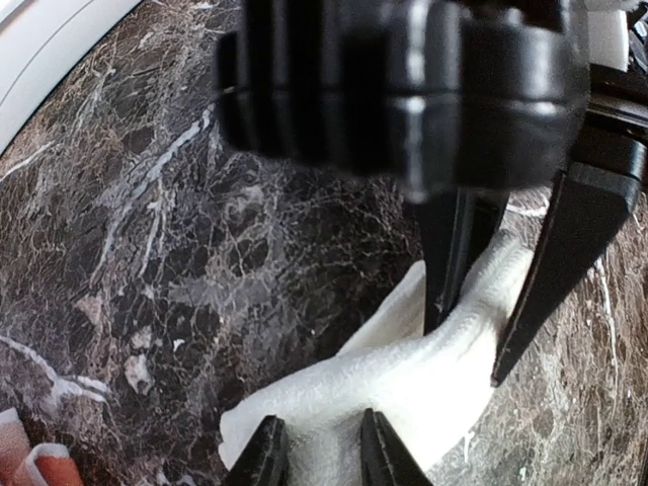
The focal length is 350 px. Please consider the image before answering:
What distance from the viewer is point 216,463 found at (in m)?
0.120

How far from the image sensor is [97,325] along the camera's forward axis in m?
0.129

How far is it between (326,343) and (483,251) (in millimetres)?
74

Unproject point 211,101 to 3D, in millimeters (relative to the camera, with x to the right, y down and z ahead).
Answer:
(-55, -75, 166)

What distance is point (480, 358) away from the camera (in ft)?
0.320

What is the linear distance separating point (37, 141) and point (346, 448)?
0.212m

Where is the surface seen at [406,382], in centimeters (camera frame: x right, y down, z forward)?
(2.6, 4.0, 9.3)

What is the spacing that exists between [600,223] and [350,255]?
0.338 feet

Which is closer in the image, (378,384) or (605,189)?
(605,189)

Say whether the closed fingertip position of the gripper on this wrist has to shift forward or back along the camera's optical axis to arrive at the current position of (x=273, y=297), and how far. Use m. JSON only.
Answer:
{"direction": "forward", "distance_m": 0.050}

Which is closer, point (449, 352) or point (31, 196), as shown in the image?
point (449, 352)

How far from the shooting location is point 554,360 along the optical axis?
150 millimetres

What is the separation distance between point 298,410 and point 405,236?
0.314ft

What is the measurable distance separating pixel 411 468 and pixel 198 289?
108 mm

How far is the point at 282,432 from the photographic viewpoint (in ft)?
0.286

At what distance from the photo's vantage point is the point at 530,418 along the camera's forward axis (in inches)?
5.52

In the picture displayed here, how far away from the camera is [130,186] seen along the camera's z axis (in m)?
0.148

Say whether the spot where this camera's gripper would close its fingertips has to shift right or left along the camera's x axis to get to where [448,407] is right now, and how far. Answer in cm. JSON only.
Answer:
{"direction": "right", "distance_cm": 3.7}

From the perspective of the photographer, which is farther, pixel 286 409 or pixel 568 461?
pixel 568 461

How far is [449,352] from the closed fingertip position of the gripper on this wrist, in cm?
4.4

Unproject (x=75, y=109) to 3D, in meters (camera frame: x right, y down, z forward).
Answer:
(-0.137, -0.077, 0.156)

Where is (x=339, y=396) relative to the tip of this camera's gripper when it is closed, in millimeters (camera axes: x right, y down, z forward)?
(5, -10, 1)

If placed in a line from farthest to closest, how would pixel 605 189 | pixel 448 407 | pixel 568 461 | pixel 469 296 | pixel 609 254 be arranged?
pixel 609 254
pixel 568 461
pixel 469 296
pixel 448 407
pixel 605 189

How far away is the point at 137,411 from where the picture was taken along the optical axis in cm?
12.1

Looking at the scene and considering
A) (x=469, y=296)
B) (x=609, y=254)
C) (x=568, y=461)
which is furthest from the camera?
(x=609, y=254)

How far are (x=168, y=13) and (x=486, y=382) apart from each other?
0.267 m

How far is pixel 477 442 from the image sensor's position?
5.28 inches
